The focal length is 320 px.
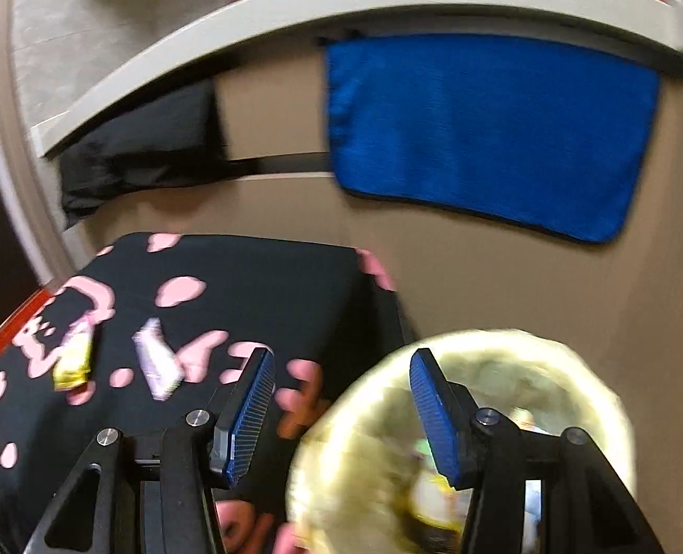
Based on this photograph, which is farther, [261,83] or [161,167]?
[161,167]

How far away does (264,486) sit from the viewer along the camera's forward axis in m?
0.210

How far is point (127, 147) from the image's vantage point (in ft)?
1.350

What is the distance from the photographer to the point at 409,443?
0.230m

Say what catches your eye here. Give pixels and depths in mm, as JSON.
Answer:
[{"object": "bin", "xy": [599, 388], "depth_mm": 181}]

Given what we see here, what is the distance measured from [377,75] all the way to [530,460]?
337mm

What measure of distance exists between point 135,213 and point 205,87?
37.3cm

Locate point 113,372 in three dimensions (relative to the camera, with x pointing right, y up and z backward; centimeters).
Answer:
(-26.1, -11.1, -29.0)

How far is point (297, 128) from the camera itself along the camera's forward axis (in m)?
0.358

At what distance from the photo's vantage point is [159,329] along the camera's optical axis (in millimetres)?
338

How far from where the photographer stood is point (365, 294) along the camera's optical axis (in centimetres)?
39.0

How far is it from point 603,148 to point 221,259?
1.646 ft

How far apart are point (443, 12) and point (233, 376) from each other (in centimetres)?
40.6

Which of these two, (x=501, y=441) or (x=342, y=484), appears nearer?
(x=501, y=441)

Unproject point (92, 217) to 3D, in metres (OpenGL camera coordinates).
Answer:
(-0.690, 0.161, -0.683)

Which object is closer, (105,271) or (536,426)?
(536,426)

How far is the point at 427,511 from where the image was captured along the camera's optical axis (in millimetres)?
155

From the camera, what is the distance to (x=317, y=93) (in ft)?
1.057
